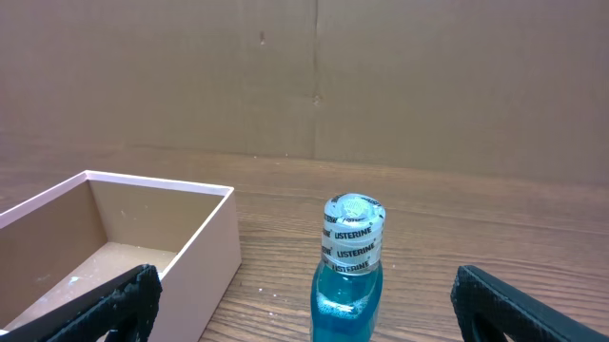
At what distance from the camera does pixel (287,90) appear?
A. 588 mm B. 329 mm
A

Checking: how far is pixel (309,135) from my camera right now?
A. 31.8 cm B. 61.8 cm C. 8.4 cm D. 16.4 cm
B

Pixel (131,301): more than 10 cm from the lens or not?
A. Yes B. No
B

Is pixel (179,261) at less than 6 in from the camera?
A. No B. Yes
A

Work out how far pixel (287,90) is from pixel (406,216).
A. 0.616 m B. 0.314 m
B

